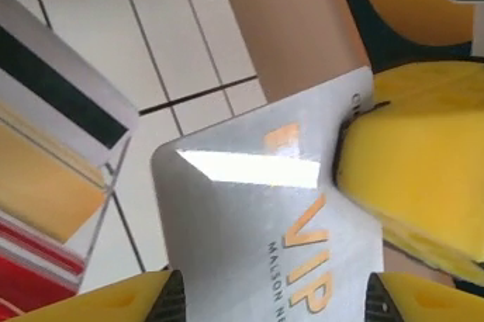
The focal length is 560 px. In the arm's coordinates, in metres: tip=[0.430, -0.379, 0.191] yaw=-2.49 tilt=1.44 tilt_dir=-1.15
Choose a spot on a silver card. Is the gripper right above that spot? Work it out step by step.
Silver card: pixel (242, 232)
Going straight down, the gripper lands at: (223, 311)
Gap right in the image ≈ -0.006 m, ignoring height (the point only appears right of the landing spot because of the viewpoint)
Gap up in the image ≈ 0.011 m
Image right, in the arm's axes = (cos(yaw), sin(yaw)) = (cos(-2.49), sin(-2.49)) = (-0.795, -0.606)
Image up, in the arm's axes = (-sin(yaw), cos(yaw)) = (0.606, -0.795)
Move = gap right × image right + gap up × image up = -0.006 × (-0.795, -0.606) + 0.011 × (0.606, -0.795) = (0.011, -0.005) m
New position = tip + move = (0.430, -0.379) + (0.011, -0.005) = (0.441, -0.384) m
Distance to move = √(0.011² + (-0.005)²) = 0.012 m
Lined up (within 0.02 m)? 0.012 < 0.02, so yes
